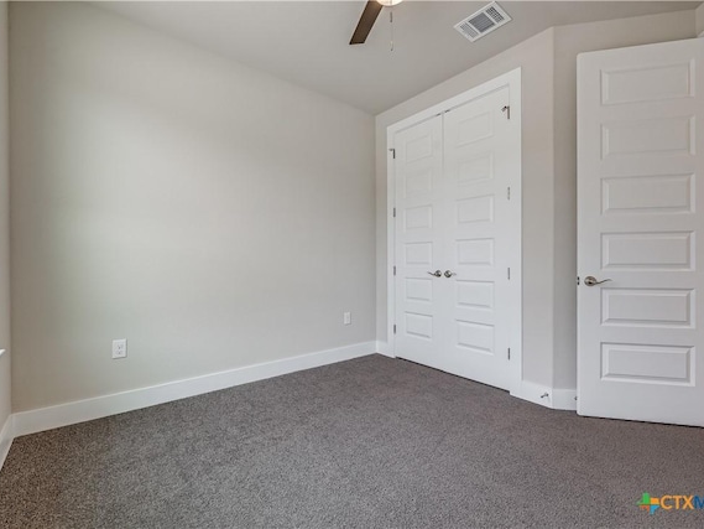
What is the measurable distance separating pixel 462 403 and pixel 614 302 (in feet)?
4.02

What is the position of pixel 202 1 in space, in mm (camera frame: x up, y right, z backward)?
(1701, -975, -2175)

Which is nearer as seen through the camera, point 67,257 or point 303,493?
point 303,493

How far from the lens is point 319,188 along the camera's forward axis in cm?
339

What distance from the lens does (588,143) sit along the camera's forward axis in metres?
2.29

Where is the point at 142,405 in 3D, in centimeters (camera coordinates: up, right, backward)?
(-100, -149, -237)

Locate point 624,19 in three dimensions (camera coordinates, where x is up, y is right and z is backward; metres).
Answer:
(1.68, 1.86, -2.34)

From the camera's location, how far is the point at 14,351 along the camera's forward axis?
198cm

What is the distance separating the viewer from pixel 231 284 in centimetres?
281

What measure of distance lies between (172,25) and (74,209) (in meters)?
1.47

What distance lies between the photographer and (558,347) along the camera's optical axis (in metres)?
2.45

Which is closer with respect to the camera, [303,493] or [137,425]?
[303,493]

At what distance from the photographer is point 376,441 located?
1.94 metres

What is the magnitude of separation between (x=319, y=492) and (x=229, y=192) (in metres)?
2.24

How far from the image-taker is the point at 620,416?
2.24m

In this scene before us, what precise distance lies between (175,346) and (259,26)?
242cm

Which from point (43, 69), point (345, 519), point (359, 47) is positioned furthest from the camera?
point (359, 47)

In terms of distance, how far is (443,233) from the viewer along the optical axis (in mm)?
3208

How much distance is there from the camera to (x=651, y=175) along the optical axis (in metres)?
2.20

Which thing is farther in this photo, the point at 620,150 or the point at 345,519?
the point at 620,150

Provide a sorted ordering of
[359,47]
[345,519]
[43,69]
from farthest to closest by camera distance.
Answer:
[359,47] → [43,69] → [345,519]

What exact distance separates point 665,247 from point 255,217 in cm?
296

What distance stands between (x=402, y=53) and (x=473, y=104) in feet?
2.45
